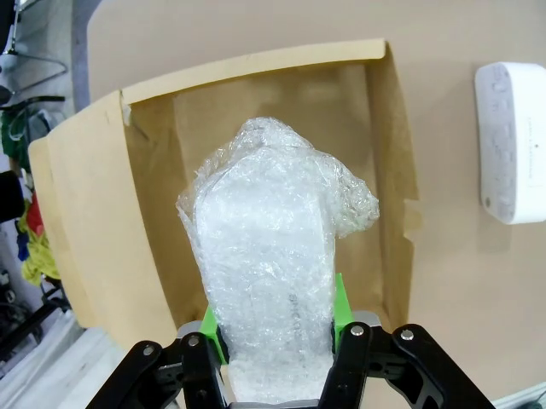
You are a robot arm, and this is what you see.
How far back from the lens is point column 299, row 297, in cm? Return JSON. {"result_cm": 11.7}
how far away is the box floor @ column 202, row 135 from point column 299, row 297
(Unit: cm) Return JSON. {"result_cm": 20.5}
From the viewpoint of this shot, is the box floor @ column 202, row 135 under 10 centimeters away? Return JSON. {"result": false}
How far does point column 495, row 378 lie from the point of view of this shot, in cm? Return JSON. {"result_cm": 32.0}
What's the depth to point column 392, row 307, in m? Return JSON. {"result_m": 0.253}
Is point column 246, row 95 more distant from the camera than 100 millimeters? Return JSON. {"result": true}
